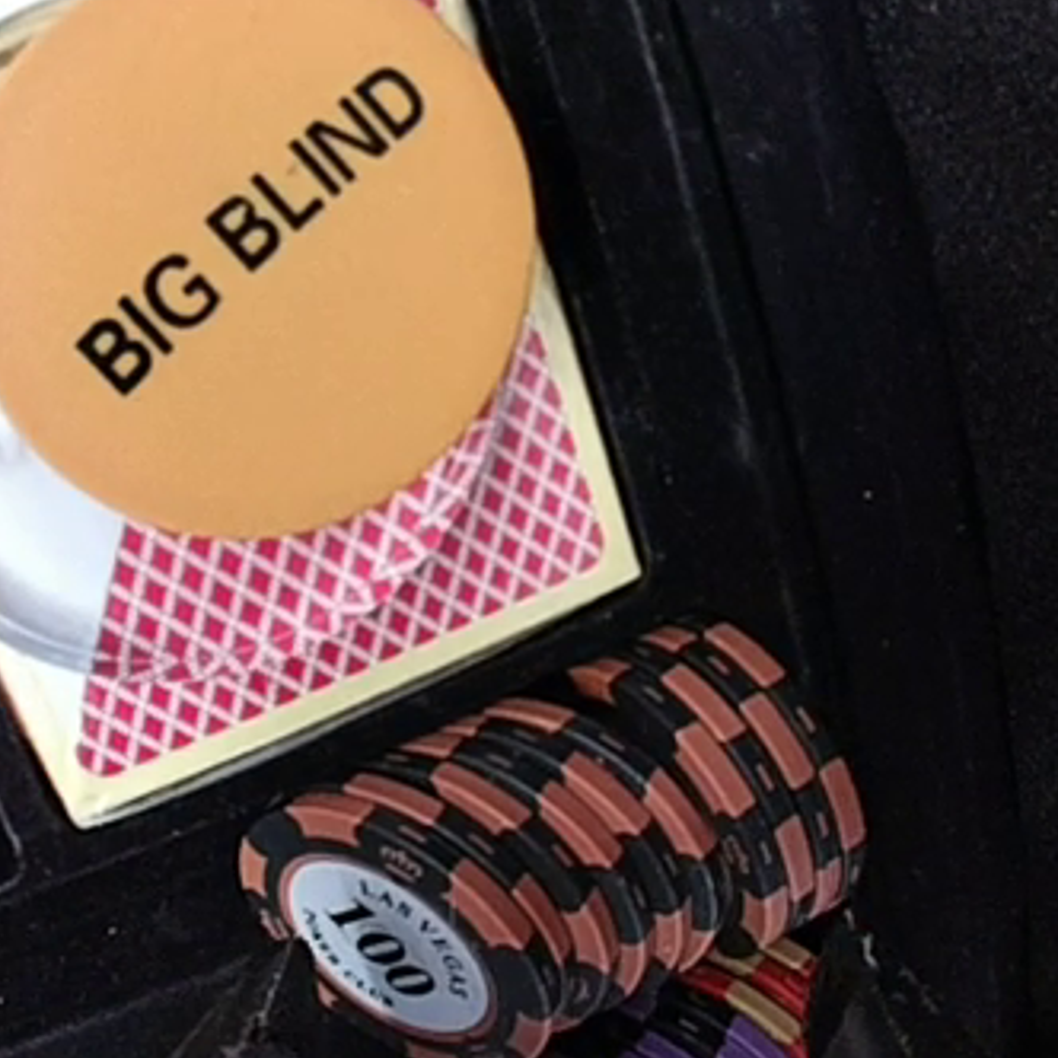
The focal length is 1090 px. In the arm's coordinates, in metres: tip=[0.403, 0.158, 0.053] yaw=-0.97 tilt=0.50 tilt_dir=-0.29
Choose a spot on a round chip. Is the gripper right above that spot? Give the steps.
Round chip: at (431, 957)
Going straight down, the gripper lands at: (546, 959)
Gap right in the picture ≈ -0.009 m
Gap up in the picture ≈ -0.002 m
Picture right, in the arm's axes = (cos(yaw), sin(yaw)) = (cos(-0.97), sin(-0.97)) = (0.565, -0.825)
Picture up, in the arm's axes = (-sin(yaw), cos(yaw)) = (0.825, 0.565)
Move = gap right × picture right + gap up × picture up = -0.009 × (0.565, -0.825) + (-0.002) × (0.825, 0.565) = (-0.007, 0.006) m
Target = tip + move = (0.403, 0.158) + (-0.007, 0.006) = (0.396, 0.164) m
Distance to move = √((-0.007)² + 0.006²) = 0.009 m
Lined up (within 0.02 m)? 0.009 < 0.02, so yes
